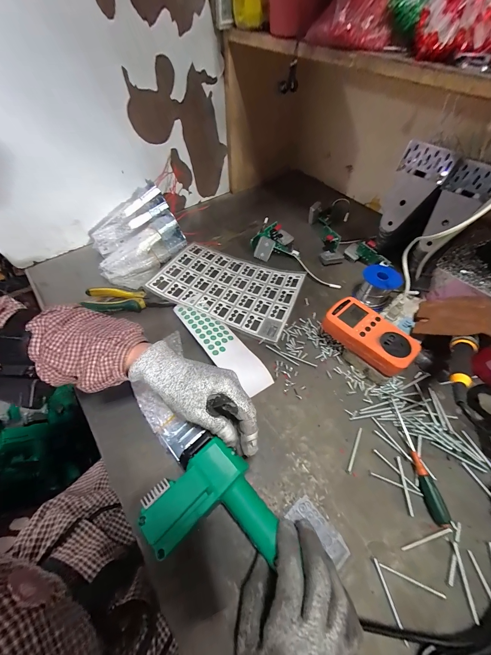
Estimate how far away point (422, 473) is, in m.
0.306
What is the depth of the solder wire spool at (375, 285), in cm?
45.8
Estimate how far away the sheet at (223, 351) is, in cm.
40.9
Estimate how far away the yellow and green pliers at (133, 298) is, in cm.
45.1
